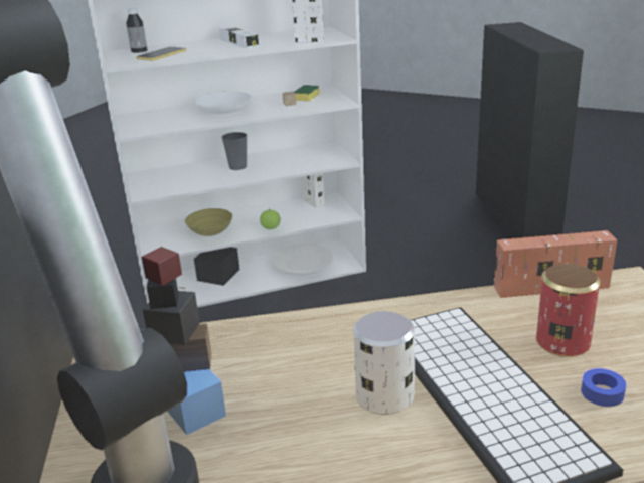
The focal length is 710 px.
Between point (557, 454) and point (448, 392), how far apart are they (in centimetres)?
15.4

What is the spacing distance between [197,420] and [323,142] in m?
1.85

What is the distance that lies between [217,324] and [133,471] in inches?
14.74

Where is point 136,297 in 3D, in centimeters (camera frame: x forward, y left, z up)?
(253.1, 65.3, -19.6)

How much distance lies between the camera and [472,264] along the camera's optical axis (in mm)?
2611

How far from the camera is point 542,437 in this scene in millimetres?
812

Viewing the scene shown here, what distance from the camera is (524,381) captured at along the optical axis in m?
0.90

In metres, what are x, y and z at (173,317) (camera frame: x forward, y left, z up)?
(0.848, 0.175, -0.090)

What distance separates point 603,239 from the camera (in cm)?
108.0

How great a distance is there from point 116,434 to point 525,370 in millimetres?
537

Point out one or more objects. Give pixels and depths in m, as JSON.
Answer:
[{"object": "cube", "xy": [161, 266], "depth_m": 0.827}]

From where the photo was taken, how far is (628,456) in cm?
80.1

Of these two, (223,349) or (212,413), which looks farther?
(223,349)

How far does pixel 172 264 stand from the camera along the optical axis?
83.9cm

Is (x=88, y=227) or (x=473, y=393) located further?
(x=473, y=393)

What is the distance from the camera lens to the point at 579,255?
108.4 centimetres

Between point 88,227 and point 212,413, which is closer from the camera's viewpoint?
point 88,227

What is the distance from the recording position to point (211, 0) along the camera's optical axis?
2.29 meters
